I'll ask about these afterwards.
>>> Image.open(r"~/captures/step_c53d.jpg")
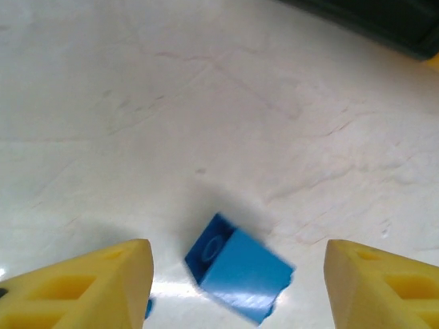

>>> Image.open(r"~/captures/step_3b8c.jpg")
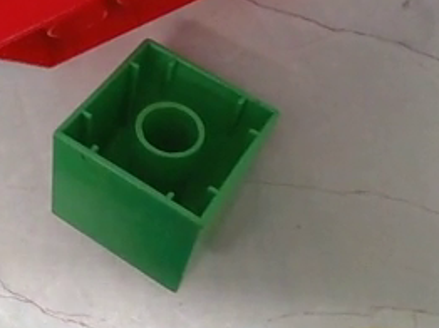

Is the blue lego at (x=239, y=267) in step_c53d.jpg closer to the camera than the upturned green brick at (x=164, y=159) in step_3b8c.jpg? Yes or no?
No.

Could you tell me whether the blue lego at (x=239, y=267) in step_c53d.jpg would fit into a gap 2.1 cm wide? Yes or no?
No.

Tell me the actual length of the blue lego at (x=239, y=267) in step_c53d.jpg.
4.8 cm.

